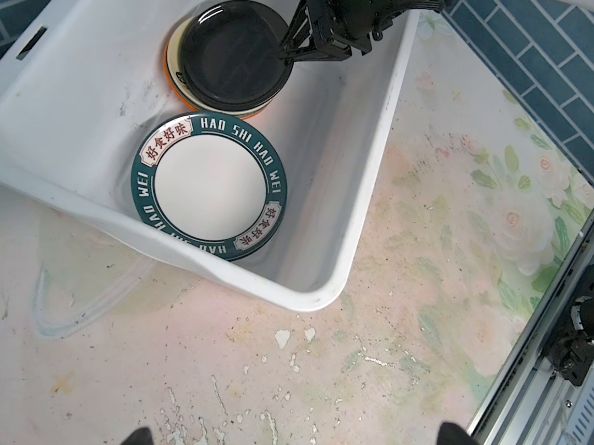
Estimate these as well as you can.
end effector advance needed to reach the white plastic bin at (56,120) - 27 centimetres
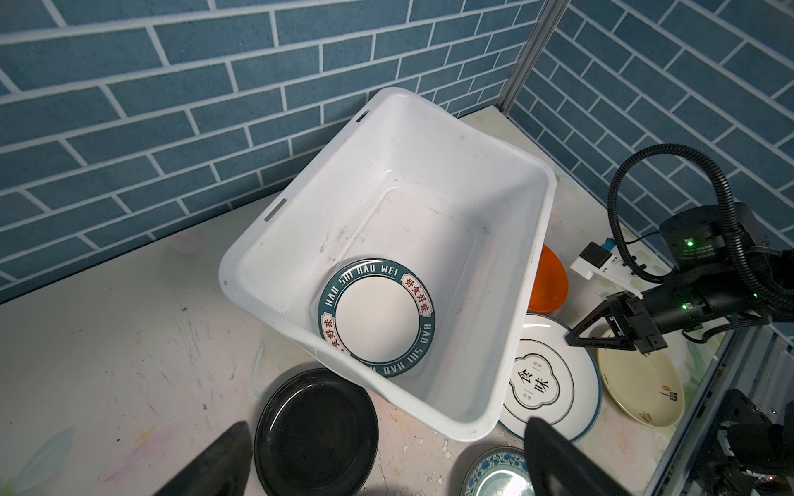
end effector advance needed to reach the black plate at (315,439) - 17 centimetres
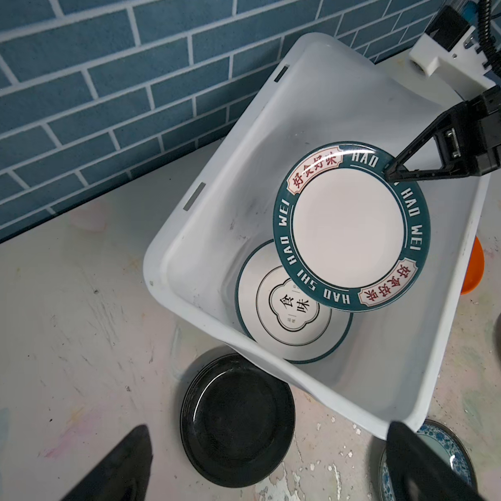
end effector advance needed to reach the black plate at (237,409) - 20 centimetres
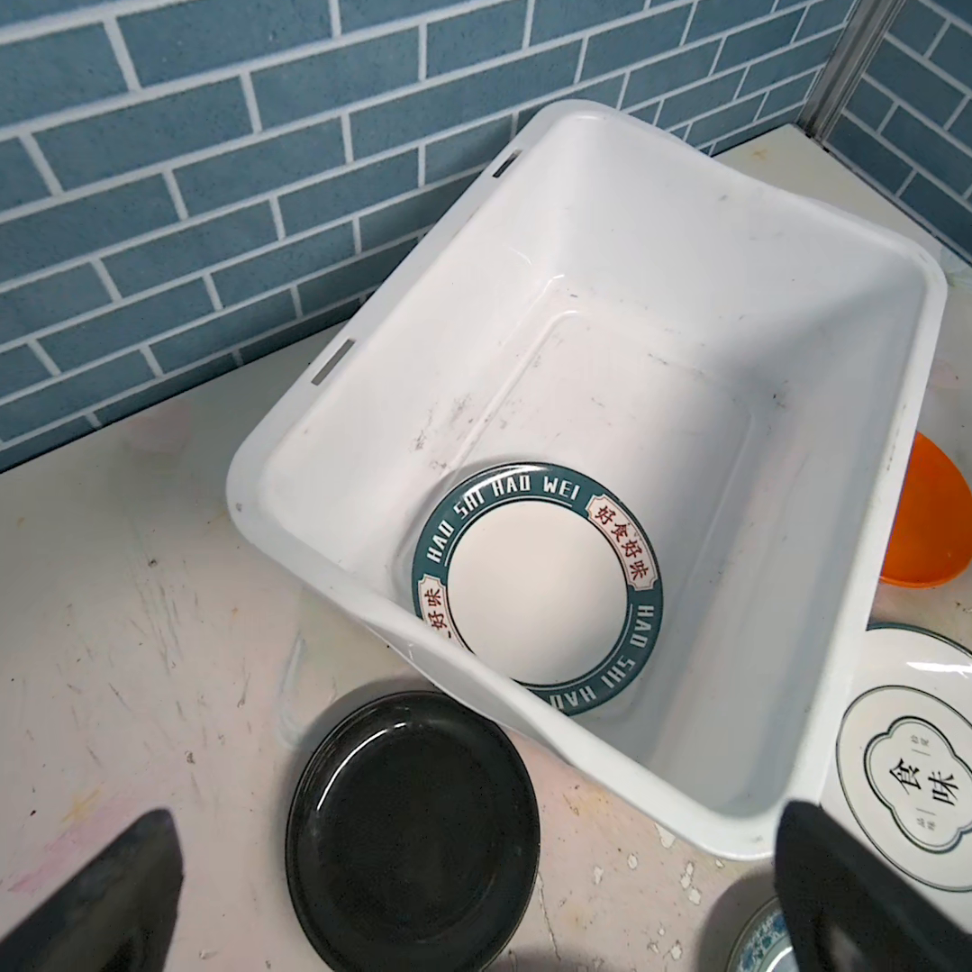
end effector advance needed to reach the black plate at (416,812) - 19 centimetres
